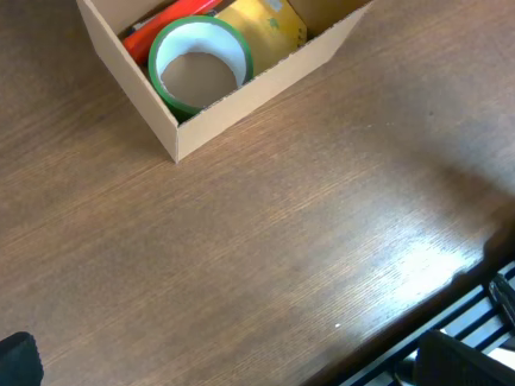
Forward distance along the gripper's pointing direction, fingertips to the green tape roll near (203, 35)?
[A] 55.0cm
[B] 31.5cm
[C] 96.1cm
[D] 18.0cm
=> B
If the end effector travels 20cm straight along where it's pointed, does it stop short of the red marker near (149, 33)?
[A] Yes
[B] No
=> A
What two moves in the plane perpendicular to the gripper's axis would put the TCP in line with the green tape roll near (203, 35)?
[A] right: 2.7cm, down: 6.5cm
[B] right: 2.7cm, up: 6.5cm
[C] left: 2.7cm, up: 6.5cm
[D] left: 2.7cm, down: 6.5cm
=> C
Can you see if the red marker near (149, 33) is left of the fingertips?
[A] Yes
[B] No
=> A
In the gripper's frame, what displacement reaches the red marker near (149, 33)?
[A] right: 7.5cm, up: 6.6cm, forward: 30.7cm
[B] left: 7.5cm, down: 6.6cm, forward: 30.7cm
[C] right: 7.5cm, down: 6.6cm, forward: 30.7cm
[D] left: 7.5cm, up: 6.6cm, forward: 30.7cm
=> D
